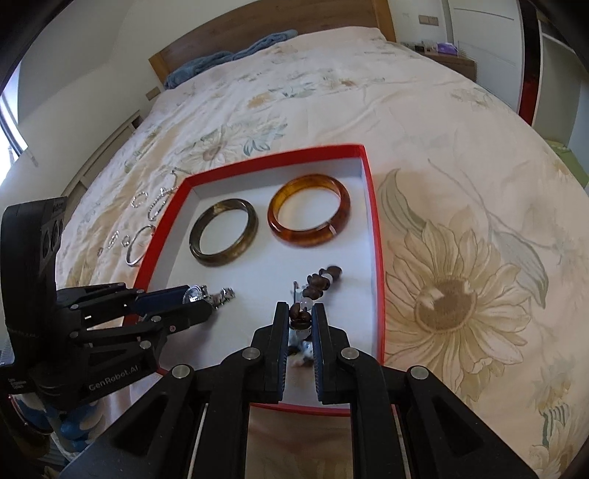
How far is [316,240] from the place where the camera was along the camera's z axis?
0.18 m

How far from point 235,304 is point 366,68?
615mm

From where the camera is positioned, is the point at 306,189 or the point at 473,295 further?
the point at 306,189

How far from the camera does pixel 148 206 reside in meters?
0.33

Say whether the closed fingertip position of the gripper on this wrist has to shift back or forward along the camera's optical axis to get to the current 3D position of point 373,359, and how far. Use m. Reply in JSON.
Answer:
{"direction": "back", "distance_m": 0.059}

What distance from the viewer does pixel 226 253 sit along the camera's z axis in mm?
197

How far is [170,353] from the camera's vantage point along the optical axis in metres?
0.17

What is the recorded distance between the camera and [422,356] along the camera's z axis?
0.12 meters

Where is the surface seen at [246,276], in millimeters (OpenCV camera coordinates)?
(-46, 21, 188)

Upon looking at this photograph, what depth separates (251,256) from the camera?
0.645ft

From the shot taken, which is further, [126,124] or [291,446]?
[126,124]

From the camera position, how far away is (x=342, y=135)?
249 mm

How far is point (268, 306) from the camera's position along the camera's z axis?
168 mm

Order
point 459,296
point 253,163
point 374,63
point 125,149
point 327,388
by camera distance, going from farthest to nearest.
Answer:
point 125,149
point 374,63
point 253,163
point 459,296
point 327,388

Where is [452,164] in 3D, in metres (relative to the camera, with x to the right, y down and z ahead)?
(0.153, -0.087, 0.179)

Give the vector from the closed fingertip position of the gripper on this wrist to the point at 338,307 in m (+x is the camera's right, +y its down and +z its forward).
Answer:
(0.026, 0.002, 0.022)

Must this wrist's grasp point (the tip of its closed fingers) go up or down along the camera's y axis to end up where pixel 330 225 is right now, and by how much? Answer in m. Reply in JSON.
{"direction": "up", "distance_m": 0.057}

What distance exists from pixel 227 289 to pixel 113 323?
0.19 meters

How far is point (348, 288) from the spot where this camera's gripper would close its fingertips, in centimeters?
4.4

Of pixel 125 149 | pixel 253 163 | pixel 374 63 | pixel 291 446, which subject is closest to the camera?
pixel 291 446

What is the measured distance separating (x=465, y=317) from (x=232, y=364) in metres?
0.14

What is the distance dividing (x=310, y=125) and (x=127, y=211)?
37.1 centimetres

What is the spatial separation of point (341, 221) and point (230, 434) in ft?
0.55

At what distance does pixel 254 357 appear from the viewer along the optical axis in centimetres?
7.2

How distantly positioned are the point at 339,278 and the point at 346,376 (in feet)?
0.33

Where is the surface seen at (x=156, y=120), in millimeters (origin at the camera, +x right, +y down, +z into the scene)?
(-761, -695, 876)

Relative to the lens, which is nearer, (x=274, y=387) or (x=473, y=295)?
(x=274, y=387)
